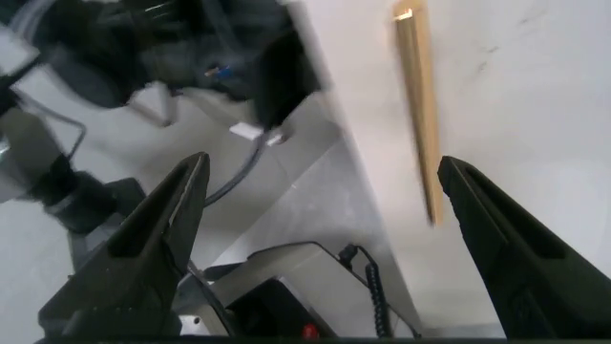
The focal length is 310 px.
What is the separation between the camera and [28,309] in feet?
2.366

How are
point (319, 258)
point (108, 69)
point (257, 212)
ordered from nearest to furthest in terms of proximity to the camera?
point (108, 69) → point (319, 258) → point (257, 212)

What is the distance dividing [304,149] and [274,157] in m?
0.112

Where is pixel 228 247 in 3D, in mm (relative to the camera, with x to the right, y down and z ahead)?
(-244, 244, 1003)

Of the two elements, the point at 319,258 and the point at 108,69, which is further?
the point at 319,258

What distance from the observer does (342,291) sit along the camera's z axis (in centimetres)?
69.1

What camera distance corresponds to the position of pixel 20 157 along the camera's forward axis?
0.413m

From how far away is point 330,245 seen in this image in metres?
0.881

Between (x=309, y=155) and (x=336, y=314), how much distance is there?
52.8 cm

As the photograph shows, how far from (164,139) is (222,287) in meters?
0.370

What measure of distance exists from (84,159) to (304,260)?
0.517 meters

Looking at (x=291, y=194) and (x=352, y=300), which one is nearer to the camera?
(x=352, y=300)

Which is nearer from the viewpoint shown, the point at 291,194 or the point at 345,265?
the point at 345,265

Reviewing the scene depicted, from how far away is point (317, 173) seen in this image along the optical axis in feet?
3.397

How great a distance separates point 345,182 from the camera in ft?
3.196

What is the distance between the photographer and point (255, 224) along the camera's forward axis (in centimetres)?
102.1

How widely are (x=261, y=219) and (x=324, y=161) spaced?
28.3 cm

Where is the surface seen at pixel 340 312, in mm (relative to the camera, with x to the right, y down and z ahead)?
(76, 304, 670)

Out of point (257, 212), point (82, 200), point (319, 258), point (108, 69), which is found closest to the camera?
point (108, 69)

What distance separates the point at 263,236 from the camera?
98.4cm

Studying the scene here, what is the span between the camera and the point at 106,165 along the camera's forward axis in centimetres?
68.0

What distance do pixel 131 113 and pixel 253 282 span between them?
45.9cm

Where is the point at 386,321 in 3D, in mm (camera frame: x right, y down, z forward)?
(169, 315, 653)
